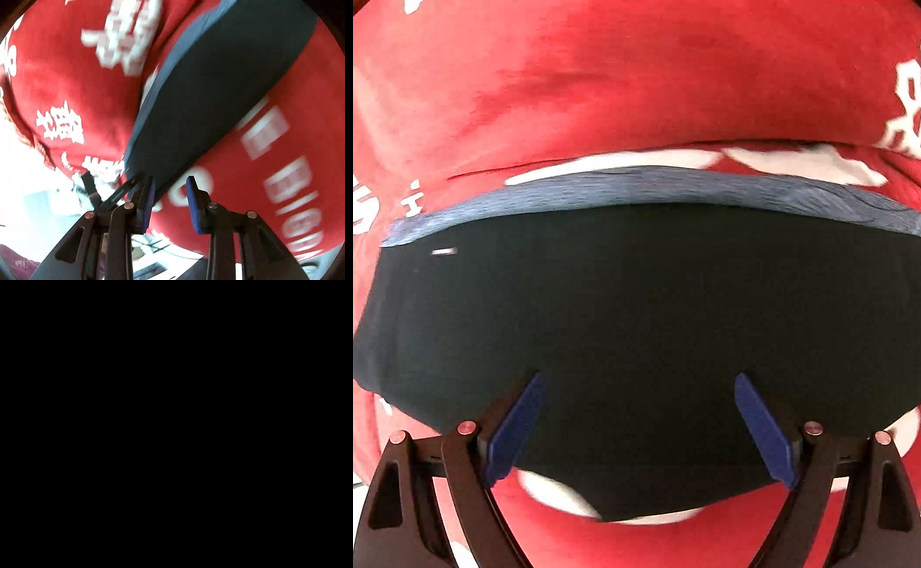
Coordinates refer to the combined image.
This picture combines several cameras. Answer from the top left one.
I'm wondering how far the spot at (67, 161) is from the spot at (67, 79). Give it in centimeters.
61.2 cm or so.

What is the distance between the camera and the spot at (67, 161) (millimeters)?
I'd say 642 mm.

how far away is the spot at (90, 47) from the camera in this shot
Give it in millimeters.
It's 182 mm away.

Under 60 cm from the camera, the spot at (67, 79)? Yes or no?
Yes

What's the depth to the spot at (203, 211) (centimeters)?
Close to 7.3 cm.

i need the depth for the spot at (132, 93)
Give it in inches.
12.5 in.

